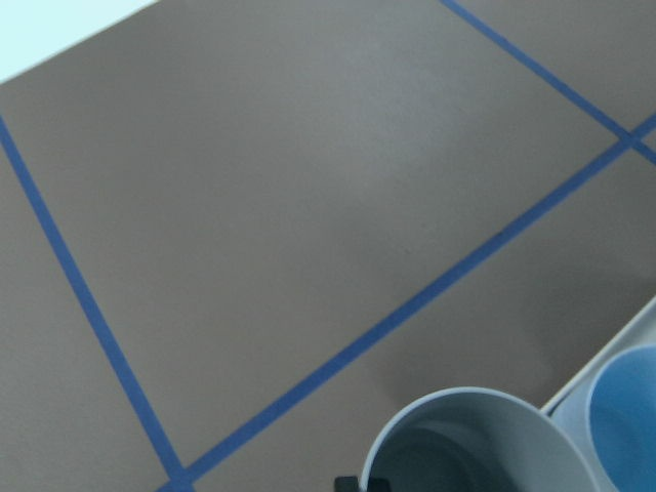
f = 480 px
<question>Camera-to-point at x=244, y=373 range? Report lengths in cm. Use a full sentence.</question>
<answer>The distance from the camera to the point at x=244, y=373 comes out to 34.3 cm.</answer>
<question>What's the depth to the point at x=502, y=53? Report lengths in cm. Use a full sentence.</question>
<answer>The distance from the camera to the point at x=502, y=53 comes out to 46.2 cm.</answer>
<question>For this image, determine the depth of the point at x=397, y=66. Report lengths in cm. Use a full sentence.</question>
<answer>Relative to the camera, the point at x=397, y=66 sits at a depth of 46.8 cm.</answer>
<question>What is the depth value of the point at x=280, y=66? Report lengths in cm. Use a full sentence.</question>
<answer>The point at x=280, y=66 appears at a camera distance of 48.3 cm.</answer>
